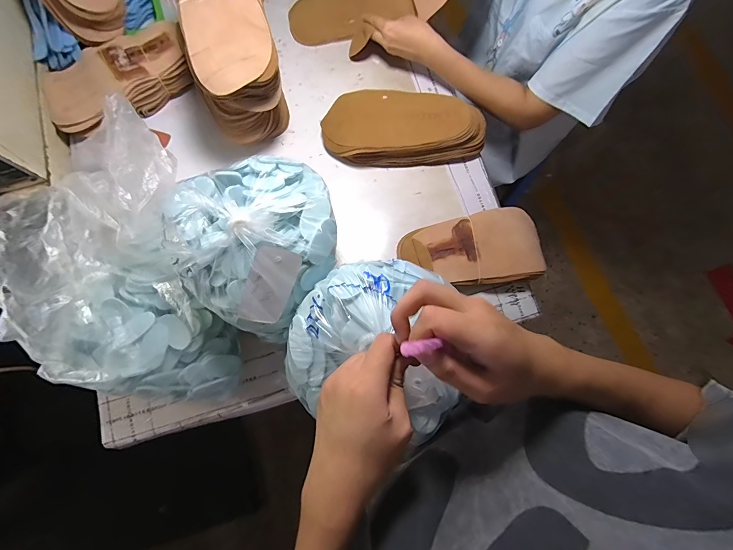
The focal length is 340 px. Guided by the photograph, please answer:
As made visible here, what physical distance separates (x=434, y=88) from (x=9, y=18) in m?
0.761

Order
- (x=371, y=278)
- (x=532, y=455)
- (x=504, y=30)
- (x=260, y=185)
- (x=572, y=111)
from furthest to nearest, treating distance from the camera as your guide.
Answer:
1. (x=504, y=30)
2. (x=572, y=111)
3. (x=260, y=185)
4. (x=371, y=278)
5. (x=532, y=455)

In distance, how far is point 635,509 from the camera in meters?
0.207

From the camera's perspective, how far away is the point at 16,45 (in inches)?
23.07

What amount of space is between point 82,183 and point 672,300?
2006 mm

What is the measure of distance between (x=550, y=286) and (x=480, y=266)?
1.074 metres

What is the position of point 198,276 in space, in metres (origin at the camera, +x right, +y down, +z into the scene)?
(-0.201, 0.002, 0.406)

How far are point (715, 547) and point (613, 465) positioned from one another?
0.059 m

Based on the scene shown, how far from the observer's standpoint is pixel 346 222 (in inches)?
24.25

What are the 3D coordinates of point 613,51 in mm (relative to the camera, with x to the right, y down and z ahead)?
(370, -334, 507)

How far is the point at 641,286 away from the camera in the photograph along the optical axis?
57.13 inches

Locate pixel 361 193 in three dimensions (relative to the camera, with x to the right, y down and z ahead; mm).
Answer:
(-8, -150, 626)

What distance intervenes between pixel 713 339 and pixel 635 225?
59.3cm

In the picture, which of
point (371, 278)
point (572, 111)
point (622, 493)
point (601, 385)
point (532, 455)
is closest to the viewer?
point (622, 493)

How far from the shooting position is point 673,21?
0.467m

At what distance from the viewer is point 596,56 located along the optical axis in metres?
0.521

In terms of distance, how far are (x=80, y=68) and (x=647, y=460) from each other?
2.981 feet

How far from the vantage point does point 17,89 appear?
0.550 metres

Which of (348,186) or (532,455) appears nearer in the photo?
(532,455)

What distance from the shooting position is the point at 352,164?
2.074ft

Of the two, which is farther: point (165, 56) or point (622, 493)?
point (165, 56)

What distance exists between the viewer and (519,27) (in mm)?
615

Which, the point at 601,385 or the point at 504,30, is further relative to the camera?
the point at 504,30
